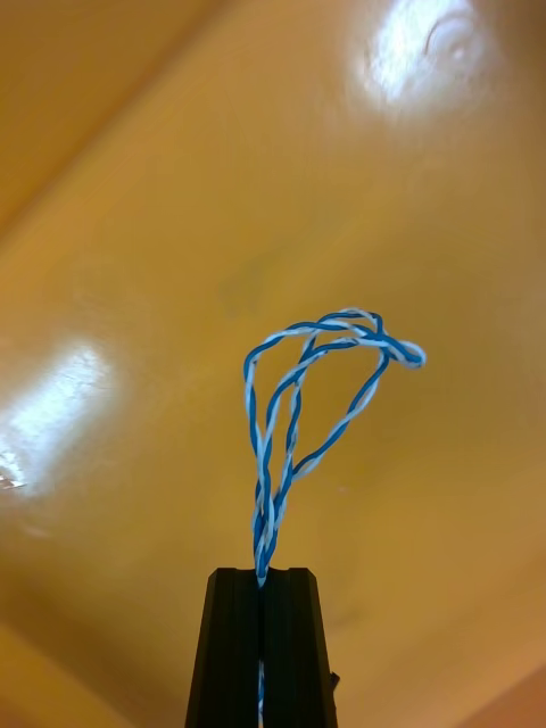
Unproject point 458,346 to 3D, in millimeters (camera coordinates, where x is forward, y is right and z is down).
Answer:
(155, 68, -6)

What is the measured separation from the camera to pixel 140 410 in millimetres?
158

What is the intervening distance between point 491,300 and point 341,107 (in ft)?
0.26

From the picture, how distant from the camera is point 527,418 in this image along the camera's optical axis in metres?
0.16

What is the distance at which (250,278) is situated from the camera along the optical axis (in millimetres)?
149

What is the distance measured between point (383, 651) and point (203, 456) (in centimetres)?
11.3

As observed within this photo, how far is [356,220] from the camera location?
0.14 m

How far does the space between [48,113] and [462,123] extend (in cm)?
12.5

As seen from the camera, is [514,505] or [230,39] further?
[514,505]

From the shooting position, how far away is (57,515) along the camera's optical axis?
16.7cm

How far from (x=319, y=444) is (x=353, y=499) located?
0.03 metres

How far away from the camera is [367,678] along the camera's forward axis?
0.611 feet

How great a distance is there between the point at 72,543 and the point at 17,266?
103 mm

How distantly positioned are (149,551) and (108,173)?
13.5cm

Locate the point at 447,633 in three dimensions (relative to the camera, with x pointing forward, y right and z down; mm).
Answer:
(182, 75, 110)

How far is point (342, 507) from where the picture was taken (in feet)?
0.55

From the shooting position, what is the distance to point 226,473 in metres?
0.16

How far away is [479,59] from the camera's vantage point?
0.445ft

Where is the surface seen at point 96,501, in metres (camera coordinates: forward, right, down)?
(0.166, -0.062, 0.051)

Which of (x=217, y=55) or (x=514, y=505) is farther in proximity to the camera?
(x=514, y=505)

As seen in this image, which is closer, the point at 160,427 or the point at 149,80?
the point at 149,80
